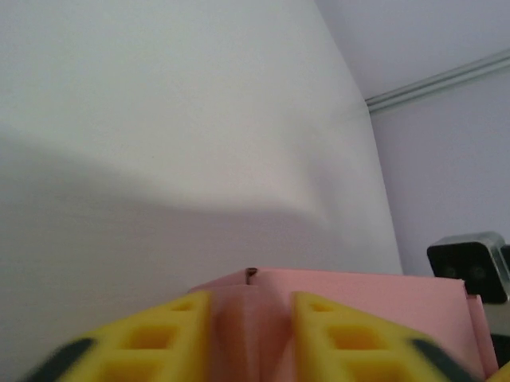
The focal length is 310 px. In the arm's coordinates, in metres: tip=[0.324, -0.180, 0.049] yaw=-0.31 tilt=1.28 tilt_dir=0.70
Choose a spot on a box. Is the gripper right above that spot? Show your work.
Box: at (382, 302)
Where the gripper would land: (258, 306)
Error right in the picture ≈ 0.051 m
Error up in the picture ≈ 0.005 m
Picture right, in the arm's axes = (cos(yaw), sin(yaw)) = (cos(-0.31), sin(-0.31)) = (0.952, -0.305)
Picture up, in the arm's axes = (-sin(yaw), cos(yaw)) = (0.305, 0.952)
Move = error right * picture right + error up * picture up = 0.051 * (0.952, -0.305) + 0.005 * (0.305, 0.952) = (0.050, -0.011) m
New position = tip + move = (0.324, -0.180) + (0.050, -0.011) = (0.374, -0.191) m
Length of the move = sqrt(0.050^2 + (-0.011)^2) = 0.051 m
Lined up (within 0.02 m)? 0.051 >= 0.02, so no
